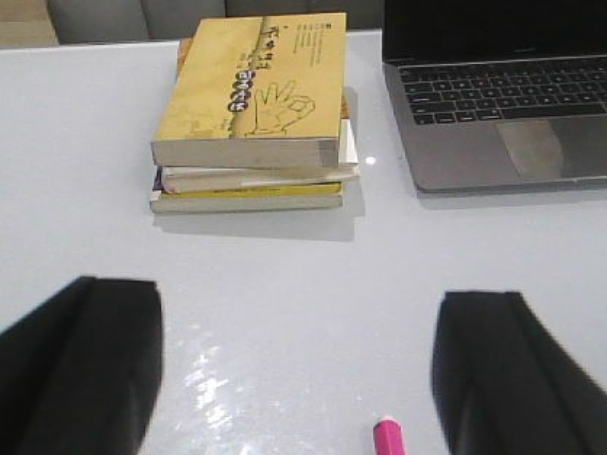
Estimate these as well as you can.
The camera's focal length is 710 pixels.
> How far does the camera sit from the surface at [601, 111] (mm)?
643 mm
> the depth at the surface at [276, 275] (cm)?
51.6 cm
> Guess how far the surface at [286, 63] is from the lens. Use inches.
24.0 in
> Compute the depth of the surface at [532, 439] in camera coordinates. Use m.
0.079 m
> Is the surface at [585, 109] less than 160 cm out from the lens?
Yep
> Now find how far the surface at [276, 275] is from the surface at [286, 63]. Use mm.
201 mm
